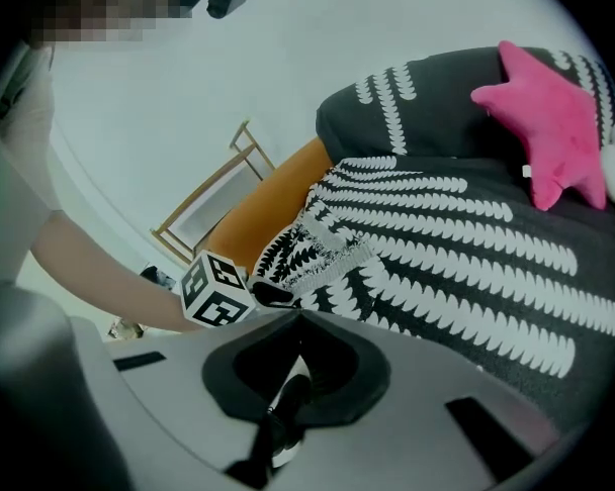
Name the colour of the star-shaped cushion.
Bright pink
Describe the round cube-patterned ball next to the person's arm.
It's a cube with black-and-white markers, not a ball.
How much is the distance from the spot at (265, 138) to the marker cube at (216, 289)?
My estimate is 102.5cm.
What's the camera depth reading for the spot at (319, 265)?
It's 30.9cm away.
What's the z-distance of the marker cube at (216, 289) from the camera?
Roughly 14.9cm.
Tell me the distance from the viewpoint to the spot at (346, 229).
Close to 30.9cm.
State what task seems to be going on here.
Possibly handling or tidying fabric on a sofa
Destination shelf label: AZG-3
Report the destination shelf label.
AZG-3
